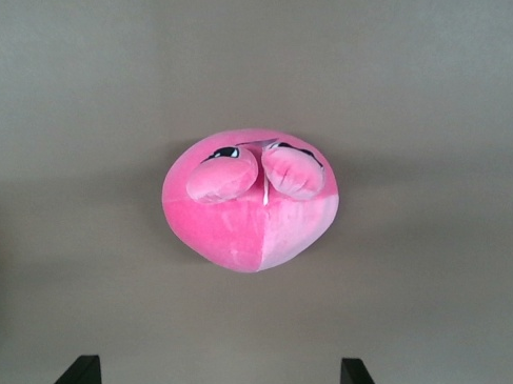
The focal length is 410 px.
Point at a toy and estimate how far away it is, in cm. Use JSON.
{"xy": [251, 195], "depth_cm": 33.9}
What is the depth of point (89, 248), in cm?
51.4
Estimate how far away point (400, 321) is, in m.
0.566
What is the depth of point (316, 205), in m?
0.380
